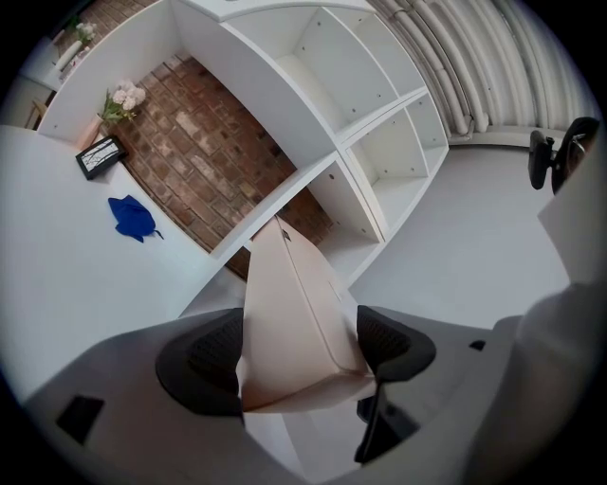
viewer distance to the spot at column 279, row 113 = 11 inches
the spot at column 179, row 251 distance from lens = 15 inches
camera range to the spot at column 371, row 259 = 15 inches
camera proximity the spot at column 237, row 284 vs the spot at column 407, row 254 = the spot at column 237, row 284
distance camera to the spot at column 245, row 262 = 22 inches
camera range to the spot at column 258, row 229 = 10 inches
